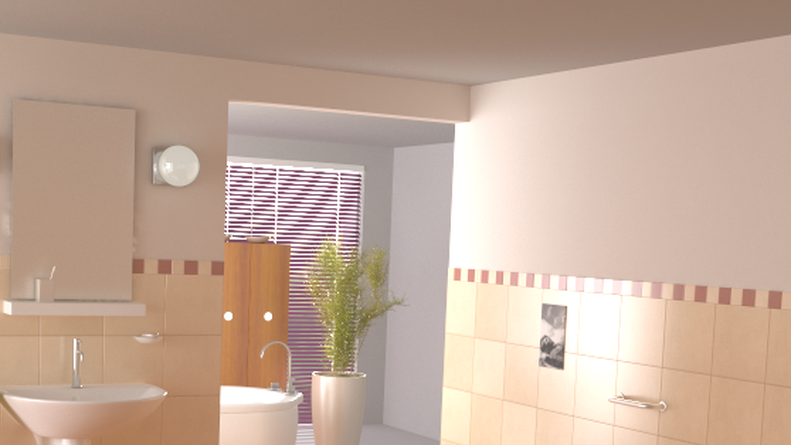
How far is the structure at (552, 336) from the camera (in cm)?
549.2
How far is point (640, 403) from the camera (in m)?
4.948
